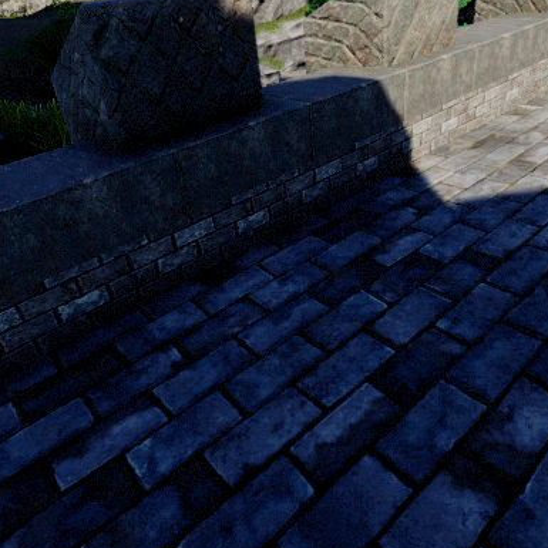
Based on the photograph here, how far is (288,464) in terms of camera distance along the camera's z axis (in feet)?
7.58

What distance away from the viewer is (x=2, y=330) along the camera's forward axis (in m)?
2.87

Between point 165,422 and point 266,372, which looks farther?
point 266,372

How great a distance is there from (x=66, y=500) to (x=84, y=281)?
134 centimetres

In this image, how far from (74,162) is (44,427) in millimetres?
1724

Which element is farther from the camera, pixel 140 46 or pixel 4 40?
pixel 4 40

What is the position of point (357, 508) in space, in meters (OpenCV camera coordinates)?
(0.36, 1.00, 2.12)

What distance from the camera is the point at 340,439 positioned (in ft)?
7.91

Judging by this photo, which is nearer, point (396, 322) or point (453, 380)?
point (453, 380)

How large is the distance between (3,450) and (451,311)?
2759 millimetres

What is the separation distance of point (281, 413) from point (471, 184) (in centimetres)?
320

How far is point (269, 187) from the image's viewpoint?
12.7ft

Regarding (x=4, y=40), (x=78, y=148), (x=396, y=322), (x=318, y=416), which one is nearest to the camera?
(x=318, y=416)

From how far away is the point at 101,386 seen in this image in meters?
2.83

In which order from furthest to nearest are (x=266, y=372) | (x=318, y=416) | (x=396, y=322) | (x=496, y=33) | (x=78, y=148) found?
(x=496, y=33) → (x=78, y=148) → (x=396, y=322) → (x=266, y=372) → (x=318, y=416)

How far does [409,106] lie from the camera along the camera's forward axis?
184 inches

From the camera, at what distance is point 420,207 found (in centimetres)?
427

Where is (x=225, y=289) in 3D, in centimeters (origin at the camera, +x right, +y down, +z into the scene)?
(-37, 10, 349)

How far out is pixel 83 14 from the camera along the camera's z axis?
2.66 metres

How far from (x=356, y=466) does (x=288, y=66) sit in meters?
41.1

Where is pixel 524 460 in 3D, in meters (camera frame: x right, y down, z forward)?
(1.14, 0.83, 2.23)

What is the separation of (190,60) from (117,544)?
296 cm

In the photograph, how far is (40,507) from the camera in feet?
7.50
